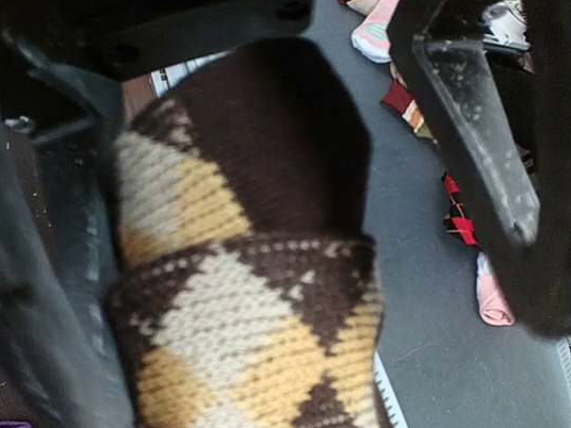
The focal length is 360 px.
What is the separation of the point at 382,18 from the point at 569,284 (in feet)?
1.974

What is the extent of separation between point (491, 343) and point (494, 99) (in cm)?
46.2

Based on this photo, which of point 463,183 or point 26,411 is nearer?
point 463,183

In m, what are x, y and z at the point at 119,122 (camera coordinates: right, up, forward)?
(-0.039, 0.022, 0.076)

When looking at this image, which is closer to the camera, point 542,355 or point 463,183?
point 463,183

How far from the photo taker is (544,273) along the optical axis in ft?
0.139

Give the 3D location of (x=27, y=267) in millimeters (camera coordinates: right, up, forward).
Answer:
(-28, -5, 32)

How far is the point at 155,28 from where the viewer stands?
0.066 m

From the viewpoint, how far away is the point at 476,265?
445 millimetres

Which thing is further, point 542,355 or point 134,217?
point 542,355

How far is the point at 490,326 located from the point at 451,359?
8.9 centimetres

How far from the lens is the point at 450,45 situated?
0.068 metres

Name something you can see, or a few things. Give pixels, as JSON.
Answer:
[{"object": "dark brown argyle socks", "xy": [256, 323]}]

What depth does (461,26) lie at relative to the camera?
6.2 cm

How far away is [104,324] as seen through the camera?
0.160 ft

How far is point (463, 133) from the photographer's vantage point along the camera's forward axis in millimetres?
60

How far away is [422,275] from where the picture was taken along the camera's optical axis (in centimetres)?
41.2

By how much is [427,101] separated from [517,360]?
0.517 meters
